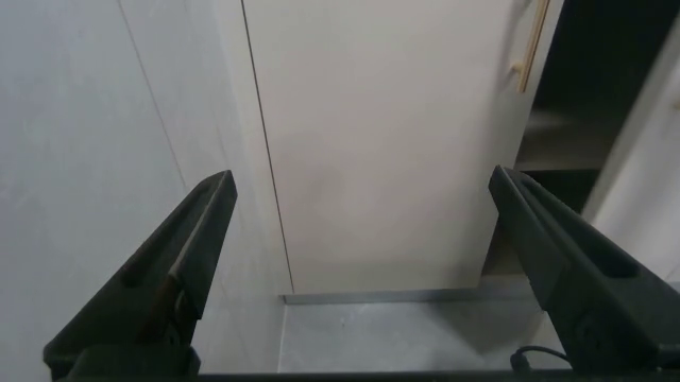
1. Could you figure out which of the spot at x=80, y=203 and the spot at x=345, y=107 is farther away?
The spot at x=345, y=107.
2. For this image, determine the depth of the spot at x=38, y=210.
5.8 inches.
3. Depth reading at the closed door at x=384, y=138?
20.8 inches.
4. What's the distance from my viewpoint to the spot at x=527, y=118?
20.4 inches.
